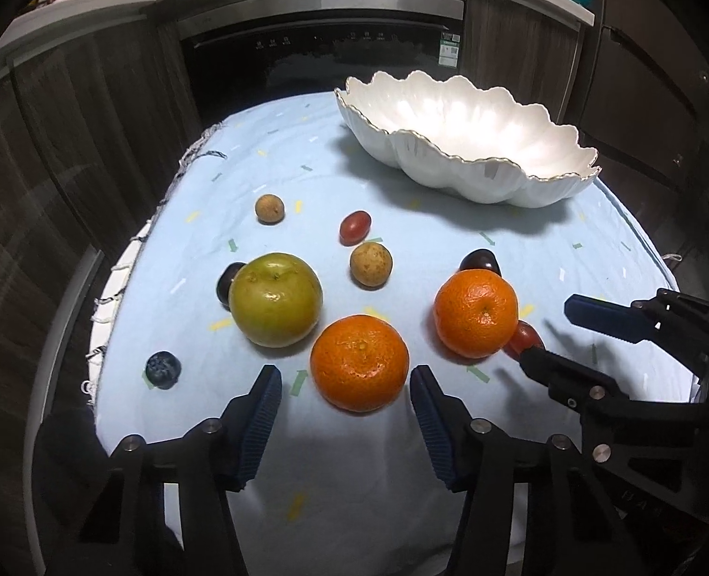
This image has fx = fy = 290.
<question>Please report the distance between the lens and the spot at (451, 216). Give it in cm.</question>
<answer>22.0 centimetres</answer>
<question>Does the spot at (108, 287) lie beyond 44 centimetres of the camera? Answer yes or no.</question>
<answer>no</answer>
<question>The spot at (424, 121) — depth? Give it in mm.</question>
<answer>325 millimetres</answer>
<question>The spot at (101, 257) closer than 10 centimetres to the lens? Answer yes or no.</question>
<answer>no</answer>
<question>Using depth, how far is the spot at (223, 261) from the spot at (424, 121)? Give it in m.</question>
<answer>0.303 metres</answer>
